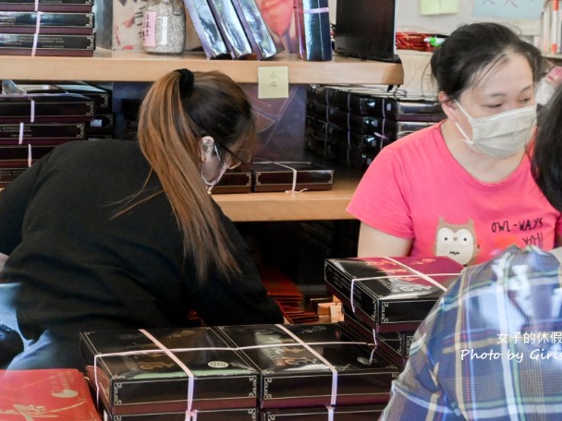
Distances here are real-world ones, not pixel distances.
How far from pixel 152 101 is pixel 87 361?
711 mm

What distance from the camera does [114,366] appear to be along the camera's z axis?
5.12 feet

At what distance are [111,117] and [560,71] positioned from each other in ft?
4.97

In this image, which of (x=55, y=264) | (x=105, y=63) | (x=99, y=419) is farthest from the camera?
(x=105, y=63)

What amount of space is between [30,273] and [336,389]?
30.7 inches

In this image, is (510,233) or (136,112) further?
(136,112)

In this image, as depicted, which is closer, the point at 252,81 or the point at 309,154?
the point at 252,81

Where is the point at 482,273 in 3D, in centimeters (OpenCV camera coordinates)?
(21, 7, 108)

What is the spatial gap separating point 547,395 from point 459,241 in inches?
51.6

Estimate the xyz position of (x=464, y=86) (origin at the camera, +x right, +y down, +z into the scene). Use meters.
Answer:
(0.43, -0.29, 2.38)

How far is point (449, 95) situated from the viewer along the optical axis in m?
2.41

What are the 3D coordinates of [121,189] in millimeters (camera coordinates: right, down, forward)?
(-333, -43, 2067)

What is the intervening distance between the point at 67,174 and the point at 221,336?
0.59 metres

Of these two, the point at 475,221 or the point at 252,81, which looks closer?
the point at 475,221

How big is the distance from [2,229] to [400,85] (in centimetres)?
131

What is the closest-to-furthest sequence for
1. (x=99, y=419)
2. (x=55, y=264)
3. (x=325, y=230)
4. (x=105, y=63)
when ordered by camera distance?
1. (x=99, y=419)
2. (x=55, y=264)
3. (x=105, y=63)
4. (x=325, y=230)

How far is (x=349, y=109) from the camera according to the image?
322 centimetres

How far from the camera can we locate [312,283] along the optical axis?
315 cm

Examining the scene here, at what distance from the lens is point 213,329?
5.89ft

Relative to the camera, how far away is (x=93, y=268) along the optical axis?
2016 mm

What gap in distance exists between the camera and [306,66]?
2.87 metres

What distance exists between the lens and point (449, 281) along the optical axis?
1686 millimetres

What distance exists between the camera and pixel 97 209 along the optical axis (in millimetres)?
2051
